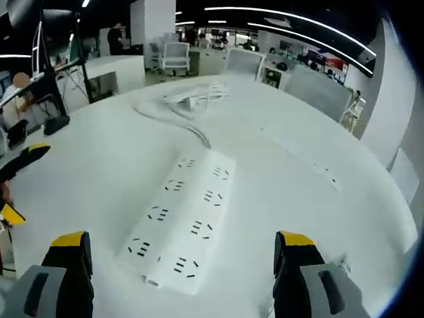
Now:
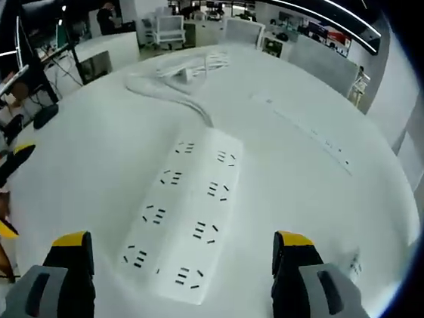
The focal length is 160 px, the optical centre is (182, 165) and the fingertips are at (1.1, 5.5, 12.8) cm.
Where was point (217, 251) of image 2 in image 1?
[211, 246]
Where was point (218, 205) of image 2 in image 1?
[212, 208]
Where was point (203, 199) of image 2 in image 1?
[200, 203]
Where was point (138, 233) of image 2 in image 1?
[144, 227]
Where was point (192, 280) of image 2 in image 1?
[188, 269]
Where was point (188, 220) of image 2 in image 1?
[187, 219]
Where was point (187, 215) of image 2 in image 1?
[186, 215]
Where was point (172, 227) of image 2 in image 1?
[173, 224]
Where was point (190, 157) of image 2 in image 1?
[191, 170]
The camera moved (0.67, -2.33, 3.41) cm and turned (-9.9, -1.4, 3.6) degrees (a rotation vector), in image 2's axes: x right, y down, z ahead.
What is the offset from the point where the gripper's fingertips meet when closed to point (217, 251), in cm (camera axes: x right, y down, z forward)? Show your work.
Same point in image 1: (211, 246)
Lens distortion: large, but it has little effect on this depth
With the camera's turn undone = (211, 246) rotated by (9.9, 1.4, -3.6) degrees = (217, 212)
Parallax in y = 212 - 251 = -39 px
Pixels from centre = 212 - 165 = 47 px
Depth = (focal length * move down - pixels from centre * move ahead) / parallax = (160 * (-2.33) - 47 * 3.41) / (-39) = (-372.8 - 160.27) / (-39) = -533.07 / (-39) = 13.7 cm
Right of the camera ≈ 3.3 cm
Down from the camera ≈ 8.4 cm
Offset = (right, down, depth) - fingertips = (3.3, 8.4, 13.7) - (1.1, 5.5, 12.8) = (2.2, 2.9, 0.9) cm
Would closing now pinch that exact spot? no
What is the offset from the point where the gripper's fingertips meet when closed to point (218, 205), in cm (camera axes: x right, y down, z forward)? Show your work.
Same point in image 1: (212, 208)
Lens distortion: small
With the camera's turn undone = (212, 208) rotated by (9.9, 1.4, -3.6) degrees = (217, 178)
Parallax in y = 178 - 205 = -27 px
Pixels from centre = 178 - 165 = 13 px
Depth = (focal length * move down - pixels from centre * move ahead) / parallax = (160 * (-2.33) - 13 * 3.41) / (-27) = (-372.8 - 44.33) / (-27) = -417.13 / (-27) = 15.4 cm
Right of the camera = (x - centre x) * depth / focal length = (218 - 182) * 15.4 / 160 = 3.5 cm
Down from the camera = (y - centre y) * depth / focal length = (205 - 165) * 15.4 / 160 = 3.9 cm
Offset = (right, down, depth) - fingertips = (3.5, 3.9, 15.4) - (1.1, 5.5, 12.8) = (2.4, -1.6, 2.6) cm
Would closing now pinch that exact spot? no
